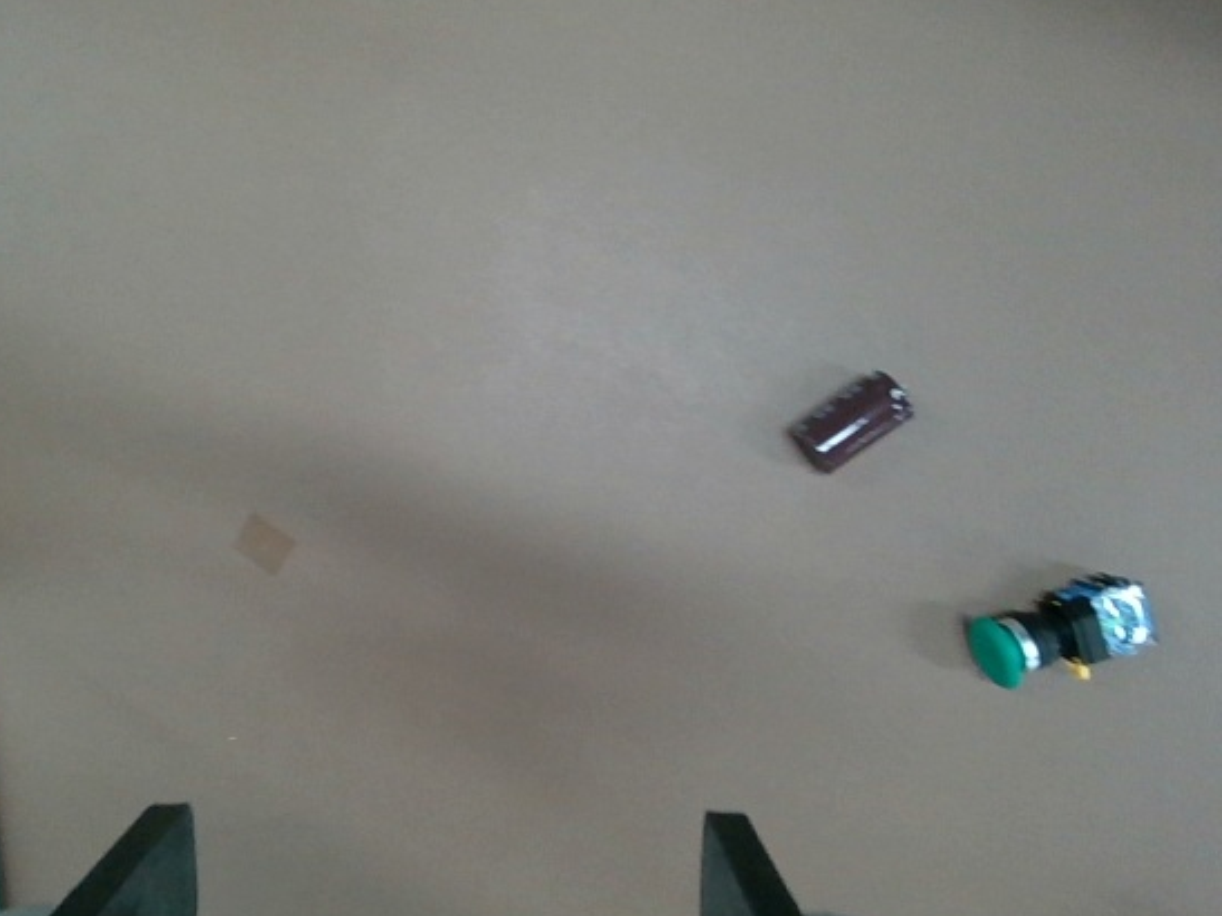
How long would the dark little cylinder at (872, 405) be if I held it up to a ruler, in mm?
It measures roughly 55 millimetres.

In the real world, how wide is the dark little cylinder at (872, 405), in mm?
Looks like 29 millimetres.

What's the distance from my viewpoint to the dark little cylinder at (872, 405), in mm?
I'd estimate 424 millimetres.

